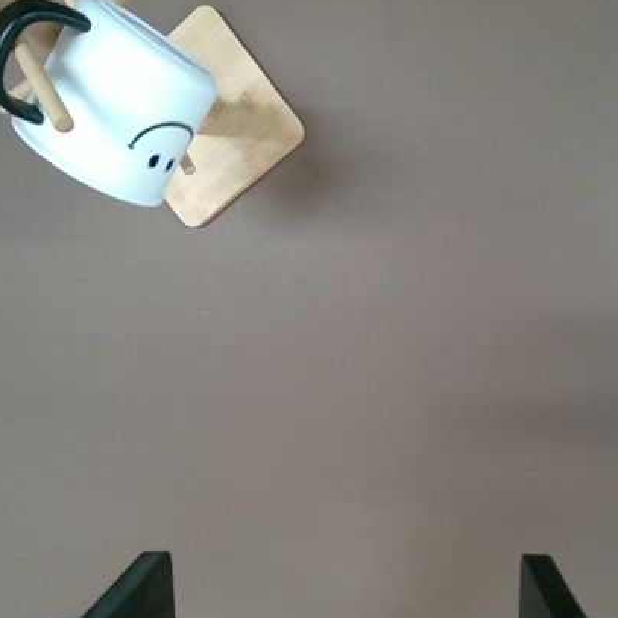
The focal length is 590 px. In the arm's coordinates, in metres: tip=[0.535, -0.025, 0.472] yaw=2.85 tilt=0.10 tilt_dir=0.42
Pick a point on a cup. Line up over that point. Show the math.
Cup: at (138, 97)
Going straight down, the gripper lands at: (408, 353)
Gap right in the picture ≈ -0.132 m
Gap up in the picture ≈ 0.183 m
Picture right, in the arm's axes = (cos(yaw), sin(yaw)) = (cos(2.85), sin(2.85)) = (-0.958, 0.287)
Picture up, in the arm's axes = (-sin(yaw), cos(yaw)) = (-0.287, -0.958)
Move = gap right × picture right + gap up × picture up = -0.132 × (-0.958, 0.287) + 0.183 × (-0.287, -0.958) = (0.074, -0.213) m
Goal = tip + move = (0.535, -0.025) + (0.074, -0.213) = (0.609, -0.238) m
Length of the move = √(0.074² + (-0.213)²) = 0.225 m
Already lined up (within 0.02 m)? 0.225 ≥ 0.02, so no
